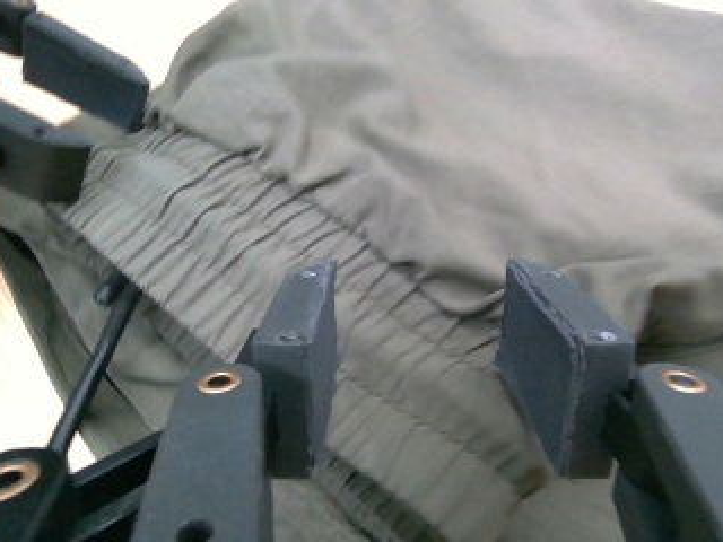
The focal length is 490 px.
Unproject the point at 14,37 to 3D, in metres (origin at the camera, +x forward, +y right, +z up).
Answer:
(0.167, -0.115, 0.078)

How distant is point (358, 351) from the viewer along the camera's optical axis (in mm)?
125

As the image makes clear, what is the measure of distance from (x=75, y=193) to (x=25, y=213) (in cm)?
5.5

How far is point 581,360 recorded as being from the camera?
6.7 cm

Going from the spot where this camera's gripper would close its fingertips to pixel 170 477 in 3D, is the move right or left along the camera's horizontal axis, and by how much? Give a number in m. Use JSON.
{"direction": "left", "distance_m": 0.033}

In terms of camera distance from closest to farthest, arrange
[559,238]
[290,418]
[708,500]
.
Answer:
[708,500] → [290,418] → [559,238]

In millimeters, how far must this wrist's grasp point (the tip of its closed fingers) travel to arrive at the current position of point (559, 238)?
49

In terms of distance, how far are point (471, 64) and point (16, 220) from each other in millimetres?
180

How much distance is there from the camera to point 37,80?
0.555 ft

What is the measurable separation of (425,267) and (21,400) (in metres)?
0.143

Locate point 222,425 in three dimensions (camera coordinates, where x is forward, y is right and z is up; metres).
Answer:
(0.058, -0.016, -0.018)

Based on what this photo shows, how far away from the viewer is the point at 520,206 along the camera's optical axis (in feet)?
0.460

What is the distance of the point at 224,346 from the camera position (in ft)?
0.413

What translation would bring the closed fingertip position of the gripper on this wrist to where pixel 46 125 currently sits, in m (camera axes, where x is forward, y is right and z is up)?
(0.023, -0.098, 0.046)

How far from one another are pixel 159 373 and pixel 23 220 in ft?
0.290

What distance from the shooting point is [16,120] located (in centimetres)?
13.0

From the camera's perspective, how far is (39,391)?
0.551ft

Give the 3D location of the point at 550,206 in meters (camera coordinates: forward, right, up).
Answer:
(0.141, 0.055, 0.019)

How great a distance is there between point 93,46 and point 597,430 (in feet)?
0.610

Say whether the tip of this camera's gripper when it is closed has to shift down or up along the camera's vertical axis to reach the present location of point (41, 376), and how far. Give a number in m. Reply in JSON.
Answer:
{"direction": "down", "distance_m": 0.030}

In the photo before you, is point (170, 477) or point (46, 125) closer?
point (170, 477)

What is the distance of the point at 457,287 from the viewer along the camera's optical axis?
124mm

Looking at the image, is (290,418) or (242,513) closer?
(242,513)

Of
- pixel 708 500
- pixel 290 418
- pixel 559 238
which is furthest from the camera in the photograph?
pixel 559 238

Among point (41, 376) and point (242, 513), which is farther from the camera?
point (41, 376)

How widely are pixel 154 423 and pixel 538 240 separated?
0.398ft

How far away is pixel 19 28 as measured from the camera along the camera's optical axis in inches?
6.53
